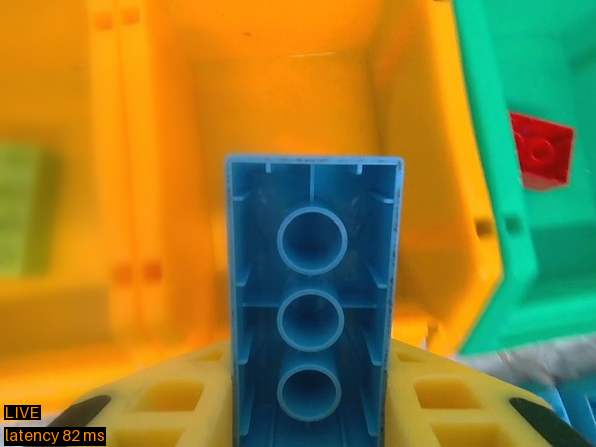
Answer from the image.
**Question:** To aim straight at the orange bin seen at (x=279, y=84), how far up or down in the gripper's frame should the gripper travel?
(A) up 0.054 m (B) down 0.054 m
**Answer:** (A)

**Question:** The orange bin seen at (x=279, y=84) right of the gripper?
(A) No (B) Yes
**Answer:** (A)

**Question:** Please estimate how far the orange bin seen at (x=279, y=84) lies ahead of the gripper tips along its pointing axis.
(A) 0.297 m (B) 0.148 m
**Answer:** (B)

